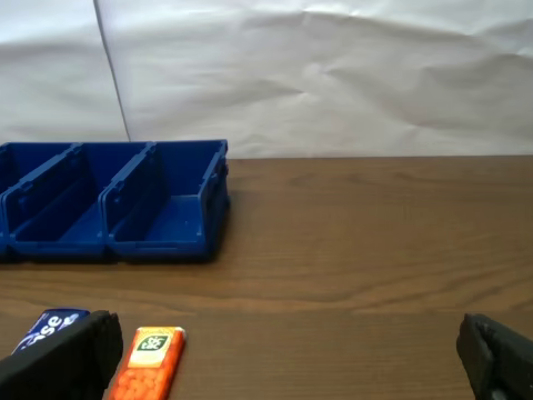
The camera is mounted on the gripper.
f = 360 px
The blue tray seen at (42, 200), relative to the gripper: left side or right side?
left
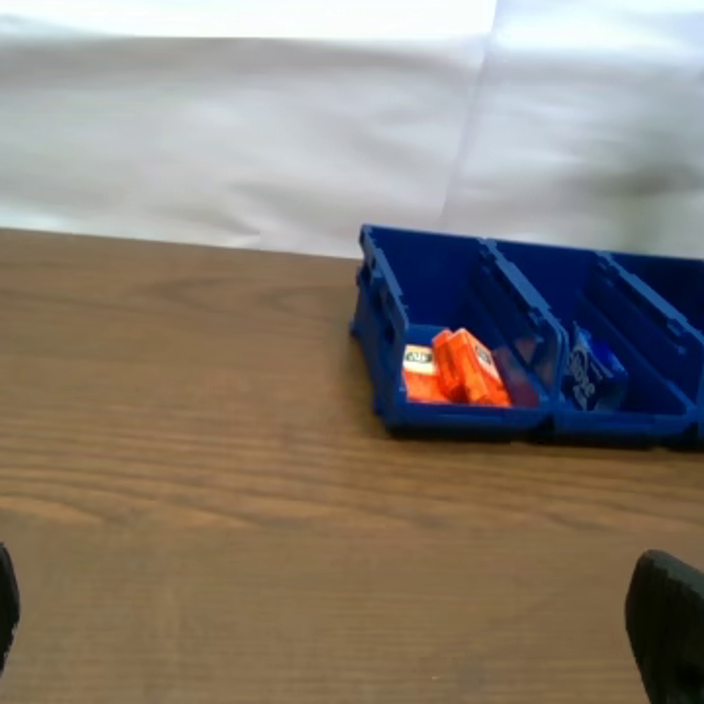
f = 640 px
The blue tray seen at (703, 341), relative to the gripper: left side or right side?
right
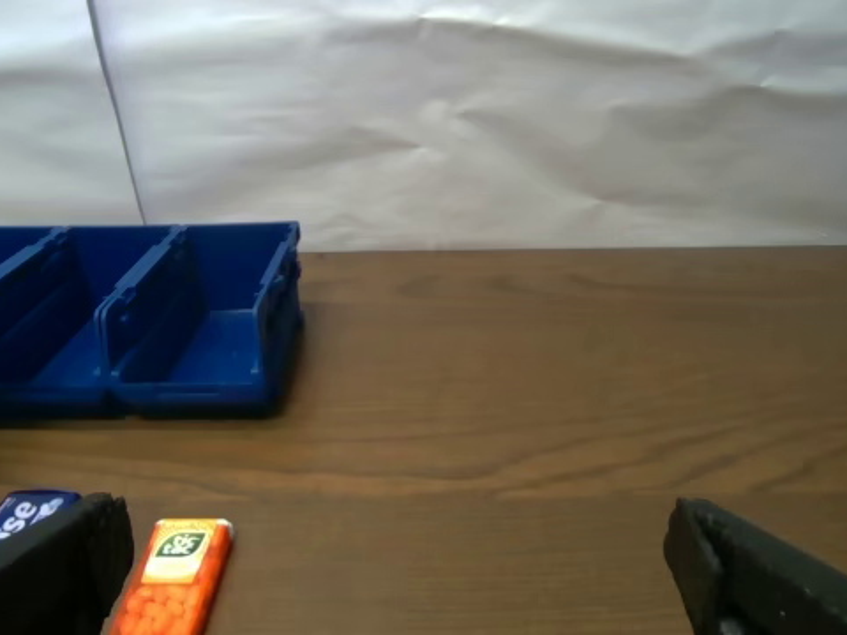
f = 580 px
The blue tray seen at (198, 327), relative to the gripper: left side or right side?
left
